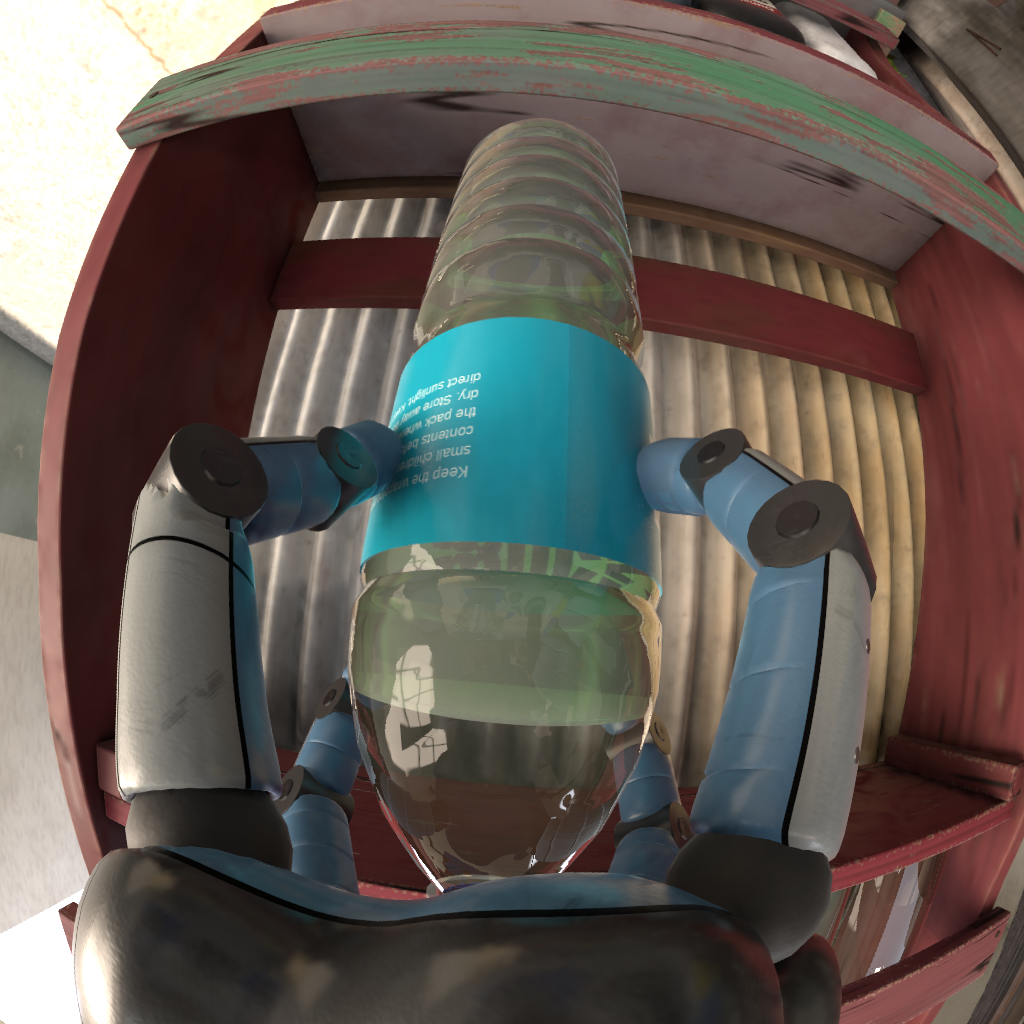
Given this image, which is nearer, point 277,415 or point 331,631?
point 331,631

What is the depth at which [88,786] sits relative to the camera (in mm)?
133

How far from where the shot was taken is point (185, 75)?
12.5 centimetres

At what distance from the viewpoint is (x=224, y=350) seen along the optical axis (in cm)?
24.0

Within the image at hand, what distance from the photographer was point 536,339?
4.52 inches

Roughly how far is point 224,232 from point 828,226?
42.6cm

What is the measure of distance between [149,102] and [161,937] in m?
0.282

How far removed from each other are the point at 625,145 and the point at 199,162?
263 millimetres

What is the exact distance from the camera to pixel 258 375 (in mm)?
285

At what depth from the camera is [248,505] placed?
0.063 metres

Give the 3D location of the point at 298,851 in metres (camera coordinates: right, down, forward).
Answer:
(-0.048, 0.077, 0.084)

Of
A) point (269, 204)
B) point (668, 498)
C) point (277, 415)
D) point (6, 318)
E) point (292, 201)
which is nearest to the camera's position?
point (668, 498)

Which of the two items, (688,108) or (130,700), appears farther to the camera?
(688,108)

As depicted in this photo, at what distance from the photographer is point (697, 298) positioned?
284 millimetres

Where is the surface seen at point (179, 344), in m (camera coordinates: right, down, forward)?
(-0.169, -0.085, 0.197)

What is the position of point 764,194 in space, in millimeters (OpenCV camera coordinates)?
(187, -235, 272)

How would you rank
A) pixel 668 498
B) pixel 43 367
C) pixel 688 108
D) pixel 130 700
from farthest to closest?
pixel 43 367 → pixel 688 108 → pixel 668 498 → pixel 130 700

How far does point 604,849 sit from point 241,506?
0.219 meters

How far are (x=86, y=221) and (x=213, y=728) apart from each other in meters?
1.374

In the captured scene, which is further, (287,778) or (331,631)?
(331,631)

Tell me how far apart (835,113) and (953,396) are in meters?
0.249

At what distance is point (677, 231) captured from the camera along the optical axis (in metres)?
0.382

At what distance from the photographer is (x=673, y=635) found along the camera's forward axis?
318mm
